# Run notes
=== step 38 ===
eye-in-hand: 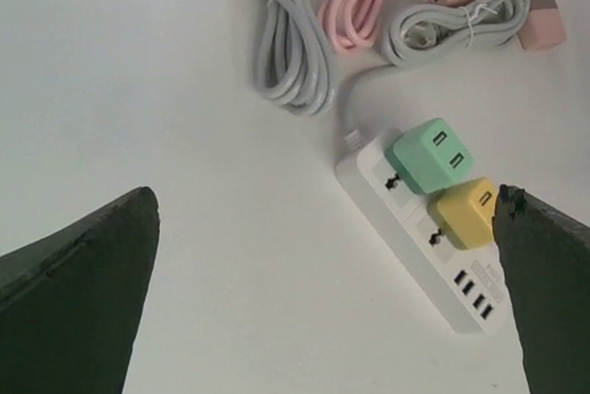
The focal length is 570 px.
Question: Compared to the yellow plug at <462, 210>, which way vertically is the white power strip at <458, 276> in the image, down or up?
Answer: down

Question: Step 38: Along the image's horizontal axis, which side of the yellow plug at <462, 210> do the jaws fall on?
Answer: left

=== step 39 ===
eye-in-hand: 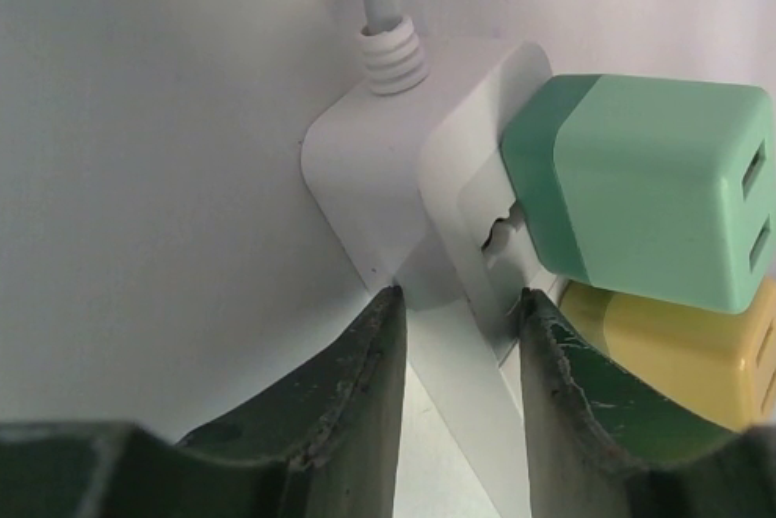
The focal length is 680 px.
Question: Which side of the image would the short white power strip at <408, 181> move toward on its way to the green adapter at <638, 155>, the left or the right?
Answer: right

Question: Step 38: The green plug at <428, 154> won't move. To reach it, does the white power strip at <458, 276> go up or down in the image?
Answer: up

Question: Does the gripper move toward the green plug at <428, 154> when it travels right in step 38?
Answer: yes

